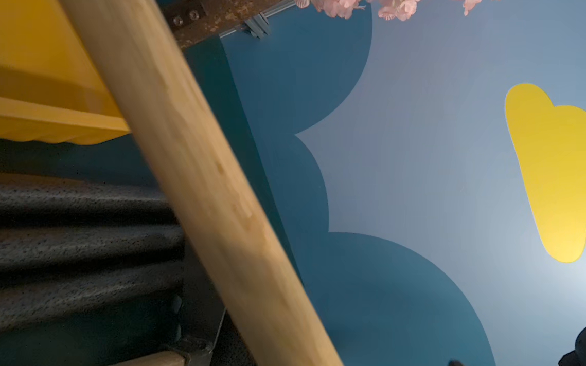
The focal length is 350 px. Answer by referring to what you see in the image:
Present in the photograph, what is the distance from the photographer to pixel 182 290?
0.330 metres

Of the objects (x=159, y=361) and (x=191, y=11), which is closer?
(x=159, y=361)

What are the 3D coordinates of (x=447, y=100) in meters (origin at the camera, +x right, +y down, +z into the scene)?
(0.315, -0.154, 0.658)

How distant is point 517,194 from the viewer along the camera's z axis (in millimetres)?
632

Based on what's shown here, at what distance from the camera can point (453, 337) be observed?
678 millimetres

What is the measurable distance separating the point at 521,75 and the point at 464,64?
112 mm

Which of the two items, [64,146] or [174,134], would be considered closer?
[174,134]

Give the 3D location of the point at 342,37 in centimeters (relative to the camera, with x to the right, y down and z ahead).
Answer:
(10.7, -28.1, 70.2)

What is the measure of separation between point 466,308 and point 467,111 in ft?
1.223

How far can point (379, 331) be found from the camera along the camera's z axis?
71.5cm

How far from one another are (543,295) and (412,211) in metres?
0.298

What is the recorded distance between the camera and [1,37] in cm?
25.3

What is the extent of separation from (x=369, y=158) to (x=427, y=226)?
178 mm

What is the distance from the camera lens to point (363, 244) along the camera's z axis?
2.342 feet

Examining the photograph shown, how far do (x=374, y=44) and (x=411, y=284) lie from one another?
46.9 cm

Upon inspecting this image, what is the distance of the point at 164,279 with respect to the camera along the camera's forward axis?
29.3cm

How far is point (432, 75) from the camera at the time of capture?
0.662 m

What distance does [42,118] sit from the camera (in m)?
0.185

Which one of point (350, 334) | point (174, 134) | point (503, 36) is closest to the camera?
point (174, 134)

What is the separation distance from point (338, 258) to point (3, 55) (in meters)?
0.601

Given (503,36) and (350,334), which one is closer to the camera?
(503,36)

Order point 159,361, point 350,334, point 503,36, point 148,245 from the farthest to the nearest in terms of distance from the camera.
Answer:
1. point 350,334
2. point 503,36
3. point 148,245
4. point 159,361

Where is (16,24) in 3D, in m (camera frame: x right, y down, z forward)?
(-0.188, -0.103, 0.266)
